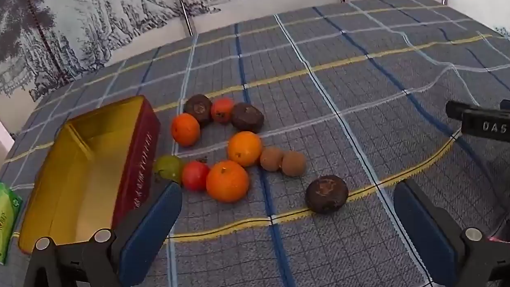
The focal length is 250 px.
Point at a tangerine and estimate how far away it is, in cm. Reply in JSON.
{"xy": [227, 183], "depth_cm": 21.1}
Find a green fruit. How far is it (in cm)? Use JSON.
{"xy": [167, 167], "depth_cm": 23.0}
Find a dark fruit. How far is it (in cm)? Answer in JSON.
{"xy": [199, 106], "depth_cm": 31.1}
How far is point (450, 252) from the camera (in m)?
0.054
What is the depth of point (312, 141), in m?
0.275
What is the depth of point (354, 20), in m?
0.532
